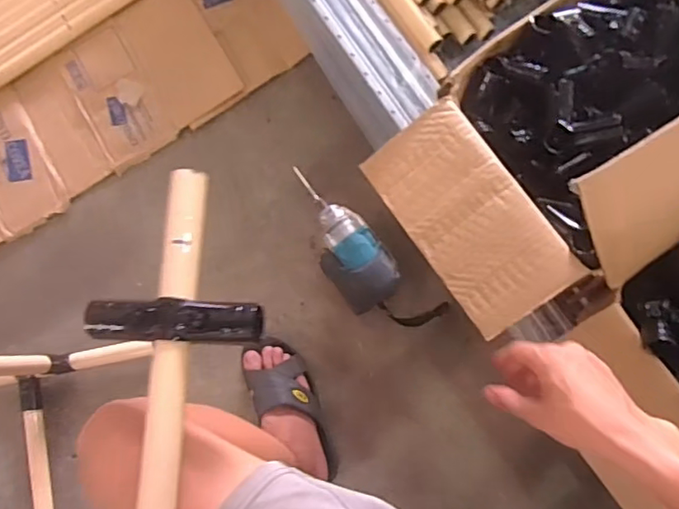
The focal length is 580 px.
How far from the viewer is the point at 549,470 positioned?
844mm

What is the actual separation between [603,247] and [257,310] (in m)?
0.392

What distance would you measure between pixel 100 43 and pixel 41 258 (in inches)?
15.82

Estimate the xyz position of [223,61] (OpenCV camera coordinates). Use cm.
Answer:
(-20.5, -33.4, 106.5)

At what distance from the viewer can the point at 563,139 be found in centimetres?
68.6

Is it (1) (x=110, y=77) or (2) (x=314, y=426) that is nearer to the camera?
(2) (x=314, y=426)

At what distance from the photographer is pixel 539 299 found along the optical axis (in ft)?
2.132

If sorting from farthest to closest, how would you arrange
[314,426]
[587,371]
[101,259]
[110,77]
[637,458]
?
[110,77], [101,259], [314,426], [587,371], [637,458]

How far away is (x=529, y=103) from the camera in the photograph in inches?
27.61

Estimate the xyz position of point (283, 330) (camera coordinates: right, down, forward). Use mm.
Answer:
(-90, 126, 929)

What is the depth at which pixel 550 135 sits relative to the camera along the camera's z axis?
0.694 meters

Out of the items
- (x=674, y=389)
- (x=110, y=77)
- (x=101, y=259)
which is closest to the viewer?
(x=674, y=389)

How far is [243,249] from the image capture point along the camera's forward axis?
0.970 meters

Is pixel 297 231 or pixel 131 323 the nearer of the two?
pixel 131 323

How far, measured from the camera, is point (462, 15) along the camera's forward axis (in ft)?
2.944

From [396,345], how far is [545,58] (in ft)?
1.465

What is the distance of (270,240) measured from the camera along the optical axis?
975mm

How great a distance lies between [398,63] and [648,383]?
54.0cm

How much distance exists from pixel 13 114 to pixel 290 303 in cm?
61.5

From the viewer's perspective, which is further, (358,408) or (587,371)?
(358,408)

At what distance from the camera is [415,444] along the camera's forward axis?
34.58 inches

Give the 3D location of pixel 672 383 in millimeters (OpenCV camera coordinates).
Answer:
(350, 138, 605)

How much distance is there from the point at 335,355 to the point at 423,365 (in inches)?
5.49
